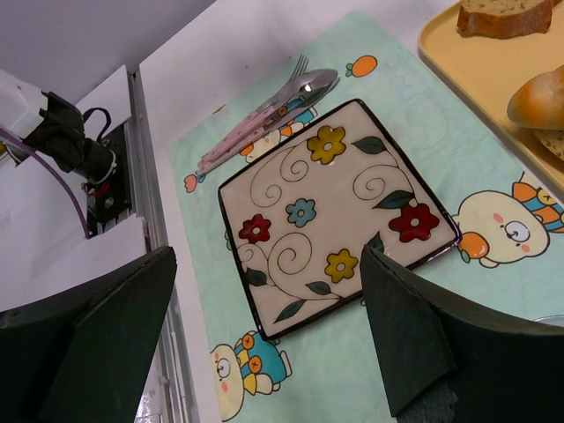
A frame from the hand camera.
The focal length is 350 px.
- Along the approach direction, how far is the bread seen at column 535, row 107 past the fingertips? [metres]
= 0.16
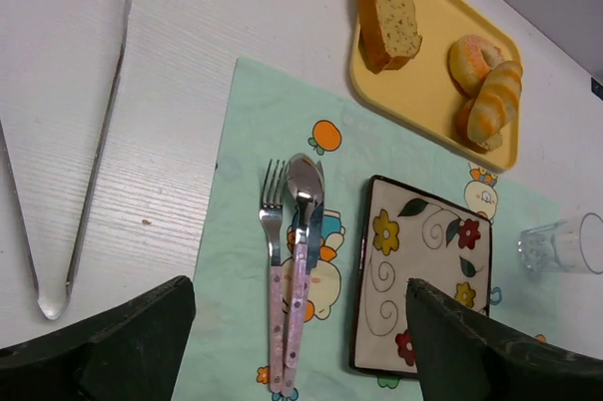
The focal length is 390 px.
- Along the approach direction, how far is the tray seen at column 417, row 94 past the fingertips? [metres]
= 0.38
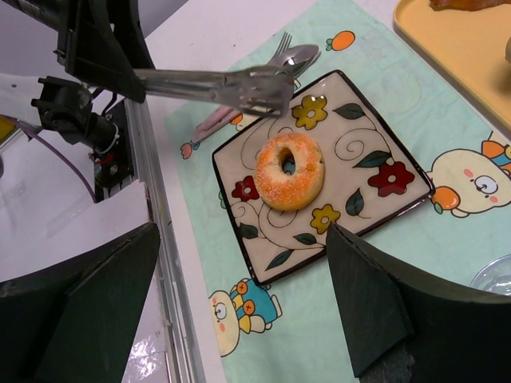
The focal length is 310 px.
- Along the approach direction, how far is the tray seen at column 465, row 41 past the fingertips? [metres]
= 0.27
